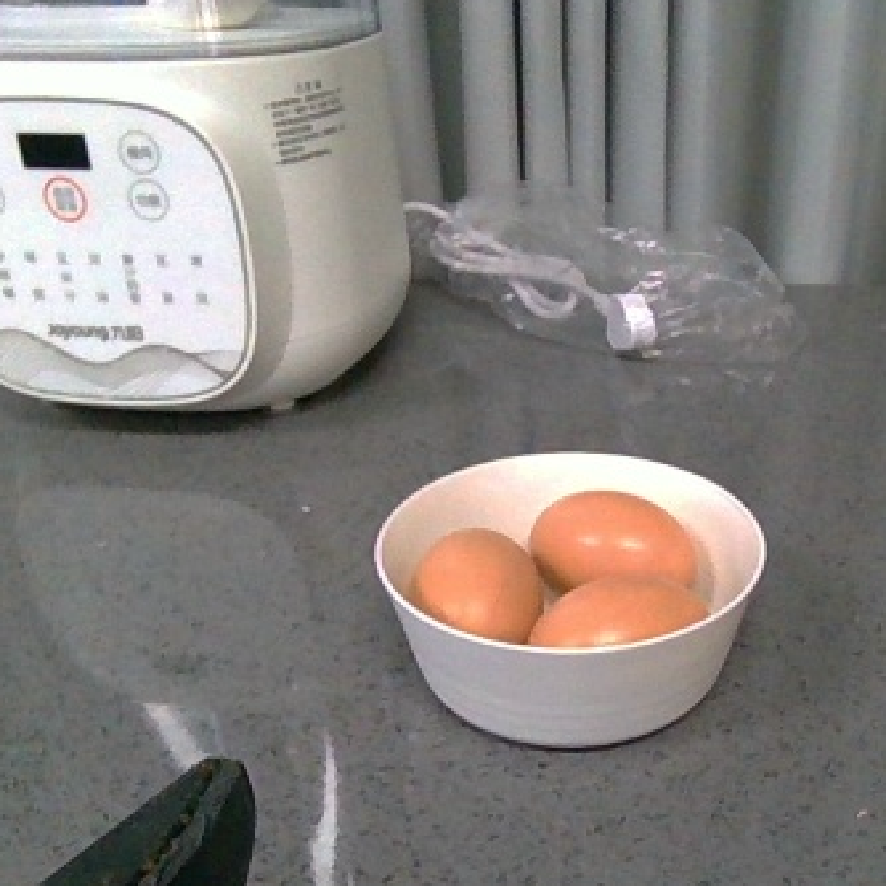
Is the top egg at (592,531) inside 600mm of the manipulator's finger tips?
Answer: Yes.
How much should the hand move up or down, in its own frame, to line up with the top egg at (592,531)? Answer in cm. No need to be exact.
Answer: 10 down
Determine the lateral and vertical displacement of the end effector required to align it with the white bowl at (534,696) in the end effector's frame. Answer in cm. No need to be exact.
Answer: 2 left, 11 down
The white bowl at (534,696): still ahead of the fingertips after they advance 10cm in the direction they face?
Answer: Yes.
